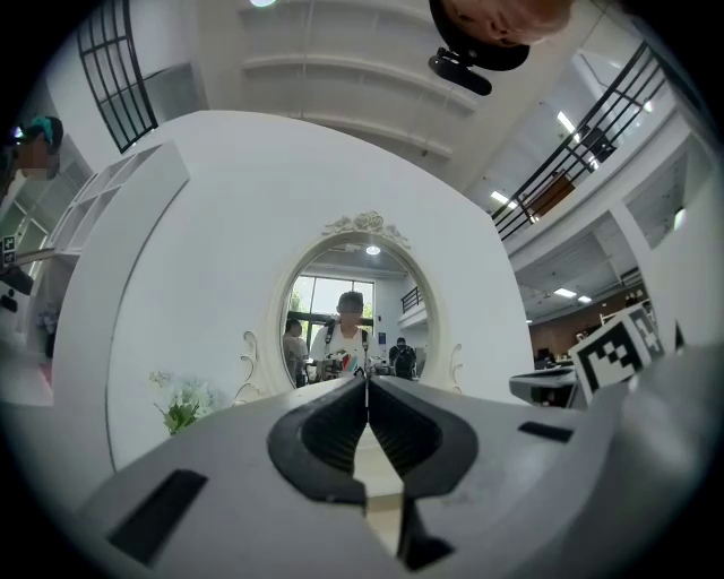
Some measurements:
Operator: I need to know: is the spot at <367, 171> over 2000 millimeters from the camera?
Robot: No
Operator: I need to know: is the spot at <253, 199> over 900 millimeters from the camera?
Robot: No
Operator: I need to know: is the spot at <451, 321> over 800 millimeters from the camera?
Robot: No
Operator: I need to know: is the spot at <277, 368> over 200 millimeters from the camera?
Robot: Yes
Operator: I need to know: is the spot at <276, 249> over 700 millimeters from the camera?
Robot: No
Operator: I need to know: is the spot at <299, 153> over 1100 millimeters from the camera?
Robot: No
